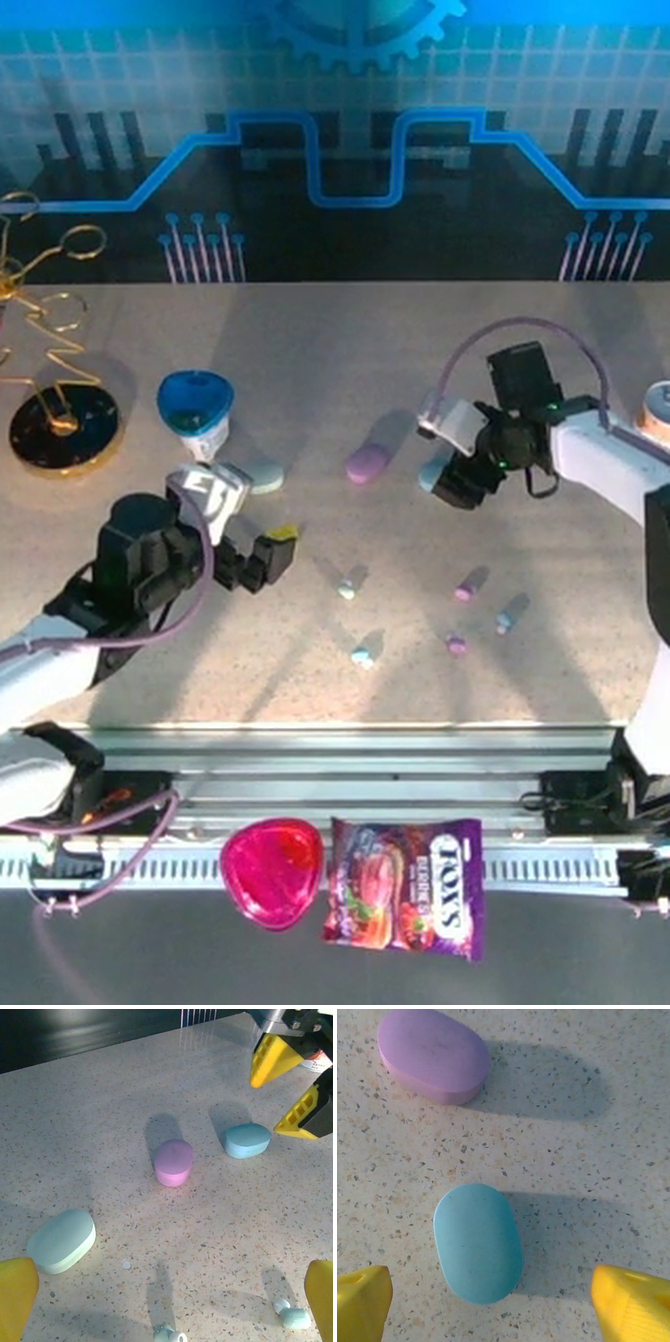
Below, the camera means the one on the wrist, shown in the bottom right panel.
The overall length of the blue case located at (478, 1241) works out to 2.3 inches.
The blue case located at (478, 1241) is approximately 1.6 inches in width.
Looking through the camera, the lilac case located at (434, 1054) is about 5.4 inches away.
